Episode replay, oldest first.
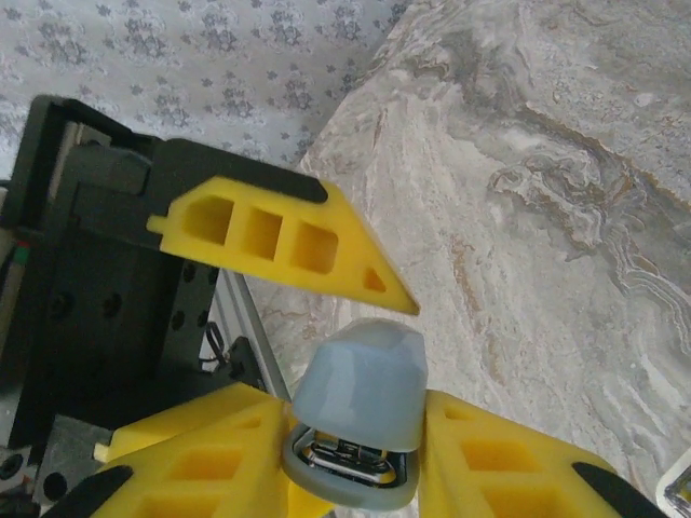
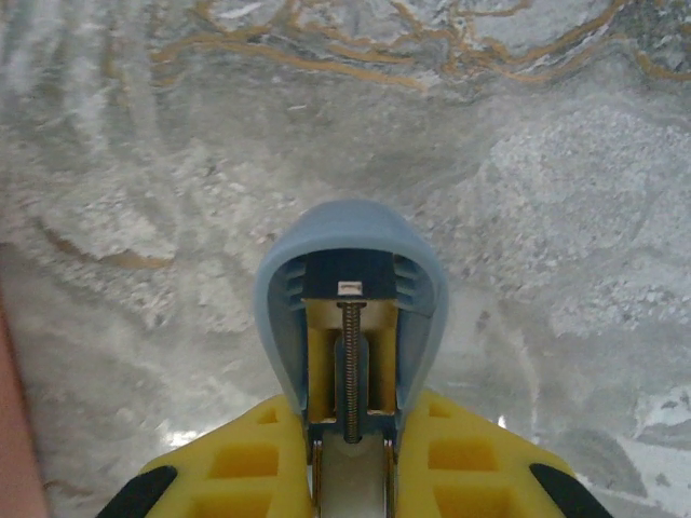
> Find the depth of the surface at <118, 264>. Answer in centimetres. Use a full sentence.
The surface at <118, 264> has a depth from the camera of 11.2 cm.
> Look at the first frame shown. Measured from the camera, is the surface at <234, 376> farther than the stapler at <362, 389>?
Yes
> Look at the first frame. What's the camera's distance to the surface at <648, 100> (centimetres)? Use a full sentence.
The depth of the surface at <648, 100> is 26.8 cm.
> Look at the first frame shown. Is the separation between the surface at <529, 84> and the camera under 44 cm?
Yes
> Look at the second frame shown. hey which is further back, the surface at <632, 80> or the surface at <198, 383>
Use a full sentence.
Between the surface at <632, 80> and the surface at <198, 383>, the object deeper in the scene is the surface at <198, 383>.
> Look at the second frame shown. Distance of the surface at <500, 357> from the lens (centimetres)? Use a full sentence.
The camera sees the surface at <500, 357> at a depth of 10.5 cm.
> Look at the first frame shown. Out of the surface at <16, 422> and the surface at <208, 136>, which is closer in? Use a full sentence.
Between the surface at <16, 422> and the surface at <208, 136>, the one closer to the camera is the surface at <16, 422>.
